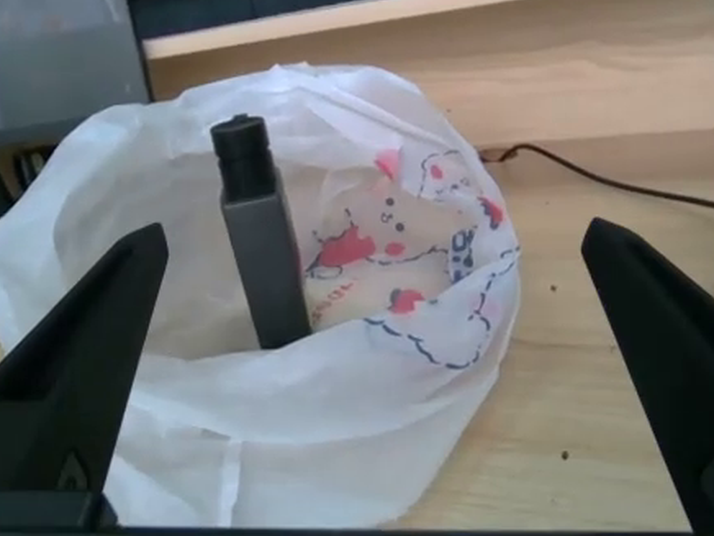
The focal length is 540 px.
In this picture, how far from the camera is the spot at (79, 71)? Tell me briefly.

The camera is separated from the spot at (79, 71) by 545 mm.

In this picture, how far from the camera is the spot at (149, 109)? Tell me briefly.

The camera is separated from the spot at (149, 109) by 337 mm.

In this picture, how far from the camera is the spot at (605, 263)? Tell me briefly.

The camera is separated from the spot at (605, 263) by 113 mm.

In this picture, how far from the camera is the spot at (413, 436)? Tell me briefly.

The camera is separated from the spot at (413, 436) by 236 mm.

